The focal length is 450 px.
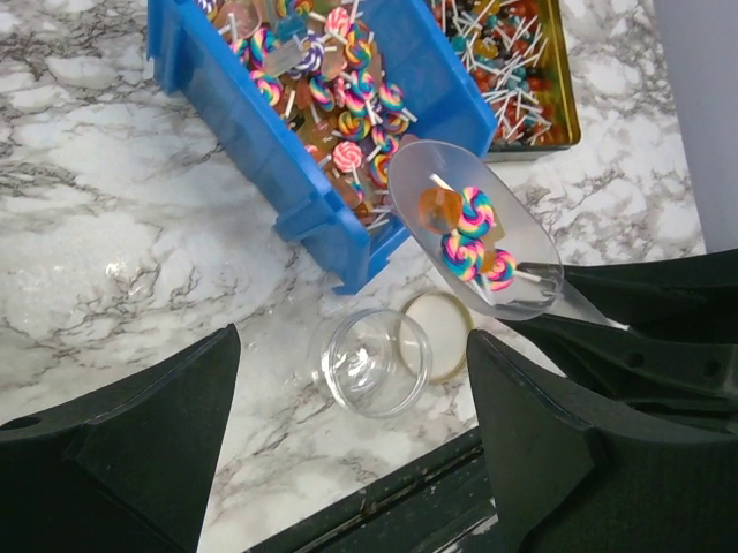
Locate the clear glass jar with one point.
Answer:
[375, 362]

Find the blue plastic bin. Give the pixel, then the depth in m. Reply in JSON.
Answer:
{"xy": [242, 126], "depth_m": 0.288}

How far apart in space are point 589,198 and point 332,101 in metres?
0.360

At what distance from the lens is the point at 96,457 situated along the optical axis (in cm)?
7.1

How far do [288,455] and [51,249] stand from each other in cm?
22.5

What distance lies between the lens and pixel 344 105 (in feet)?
1.144

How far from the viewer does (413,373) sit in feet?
1.361

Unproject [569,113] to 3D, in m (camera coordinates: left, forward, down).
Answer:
(-0.203, 0.465, -0.175)

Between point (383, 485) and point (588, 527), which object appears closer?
point (588, 527)

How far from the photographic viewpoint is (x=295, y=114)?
1.127 feet

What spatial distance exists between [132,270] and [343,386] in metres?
0.186

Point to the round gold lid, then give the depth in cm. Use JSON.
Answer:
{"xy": [450, 330], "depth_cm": 43.5}

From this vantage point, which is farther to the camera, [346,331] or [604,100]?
[604,100]

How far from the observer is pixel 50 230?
29.4 cm

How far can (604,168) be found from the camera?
559mm

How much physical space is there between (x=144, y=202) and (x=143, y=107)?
0.227ft

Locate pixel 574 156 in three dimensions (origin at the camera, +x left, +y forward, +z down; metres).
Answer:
(-0.240, 0.534, -0.150)

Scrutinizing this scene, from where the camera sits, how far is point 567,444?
0.074m

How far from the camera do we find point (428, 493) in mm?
417

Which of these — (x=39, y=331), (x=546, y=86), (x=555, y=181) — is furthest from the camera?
(x=555, y=181)
